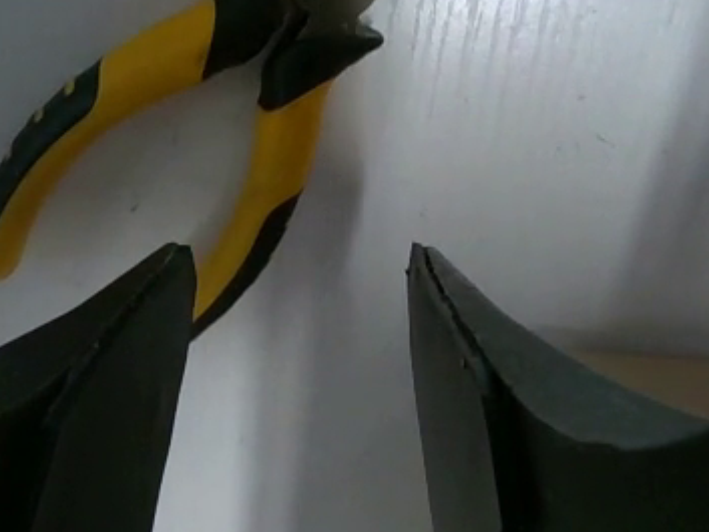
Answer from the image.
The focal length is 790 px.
Does the right side of the frame lie nearer to the handle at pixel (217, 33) than the left side does? no
To reach the handle from the image centre, should the gripper move towards or away from the image's right edge? away from
